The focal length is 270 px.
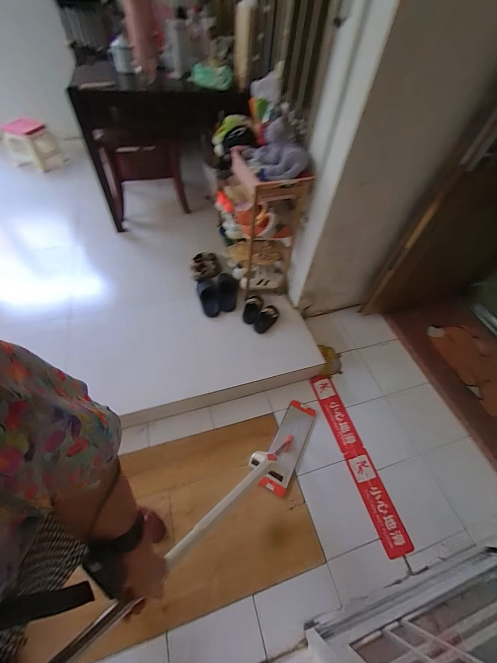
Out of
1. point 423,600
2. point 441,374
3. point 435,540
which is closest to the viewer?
point 423,600

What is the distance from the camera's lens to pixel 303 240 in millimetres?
1310

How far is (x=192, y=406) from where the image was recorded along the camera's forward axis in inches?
50.75

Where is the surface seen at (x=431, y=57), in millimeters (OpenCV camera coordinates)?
(534, -796, 783)

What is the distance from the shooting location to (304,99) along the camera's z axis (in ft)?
3.76

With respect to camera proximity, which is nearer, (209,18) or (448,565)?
(448,565)

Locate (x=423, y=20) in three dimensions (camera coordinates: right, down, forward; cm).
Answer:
(46.8, -82.9, 71.9)

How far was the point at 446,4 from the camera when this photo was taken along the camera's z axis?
703mm

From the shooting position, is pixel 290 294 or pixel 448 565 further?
pixel 290 294

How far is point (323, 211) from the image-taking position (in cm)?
119.2

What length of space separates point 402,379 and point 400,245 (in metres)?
0.70

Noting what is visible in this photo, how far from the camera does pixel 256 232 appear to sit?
1.28 metres

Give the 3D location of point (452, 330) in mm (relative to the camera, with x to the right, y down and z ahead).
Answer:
(1240, -6, 1636)

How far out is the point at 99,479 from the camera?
34.2 centimetres

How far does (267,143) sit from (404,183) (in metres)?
0.60

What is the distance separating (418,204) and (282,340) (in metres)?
0.84

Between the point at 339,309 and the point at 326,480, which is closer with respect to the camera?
the point at 326,480

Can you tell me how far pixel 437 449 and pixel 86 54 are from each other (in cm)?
299.0

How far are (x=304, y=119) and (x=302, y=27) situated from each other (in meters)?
0.34

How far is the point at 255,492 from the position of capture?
3.657ft

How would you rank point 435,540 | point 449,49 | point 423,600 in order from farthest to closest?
1. point 435,540
2. point 423,600
3. point 449,49

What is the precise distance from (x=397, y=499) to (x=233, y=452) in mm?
723

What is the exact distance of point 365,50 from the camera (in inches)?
30.68
